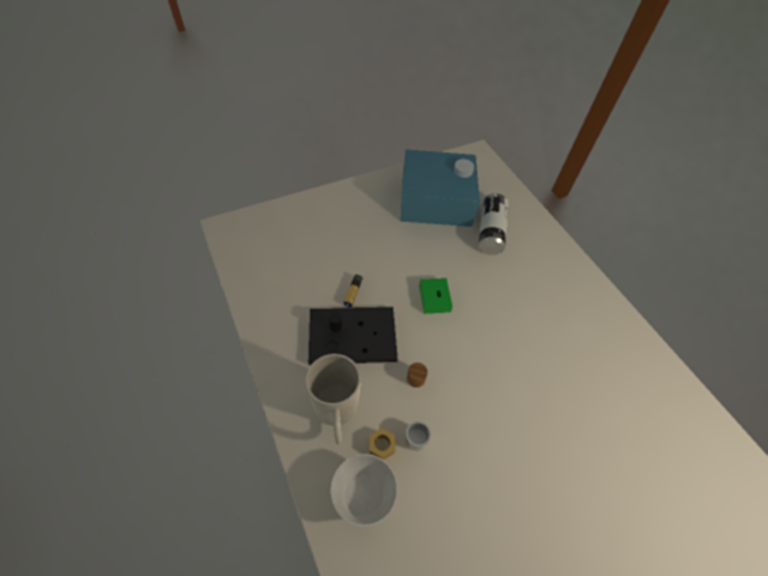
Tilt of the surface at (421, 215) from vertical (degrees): 0
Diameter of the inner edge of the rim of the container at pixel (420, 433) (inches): 1.3
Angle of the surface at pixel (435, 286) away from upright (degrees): 88
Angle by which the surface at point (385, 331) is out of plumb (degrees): 90
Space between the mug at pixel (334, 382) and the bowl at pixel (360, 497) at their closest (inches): 0.9
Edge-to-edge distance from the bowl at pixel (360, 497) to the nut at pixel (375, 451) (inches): 0.7
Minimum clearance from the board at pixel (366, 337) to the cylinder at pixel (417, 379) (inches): 1.1
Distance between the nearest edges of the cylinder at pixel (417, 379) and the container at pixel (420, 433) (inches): 2.6
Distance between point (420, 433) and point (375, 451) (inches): 3.1
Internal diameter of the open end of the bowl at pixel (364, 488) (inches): 3.5
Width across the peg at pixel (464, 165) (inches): 1.6
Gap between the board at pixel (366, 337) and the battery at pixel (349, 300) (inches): 0.3
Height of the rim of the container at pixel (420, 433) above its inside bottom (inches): 1.0
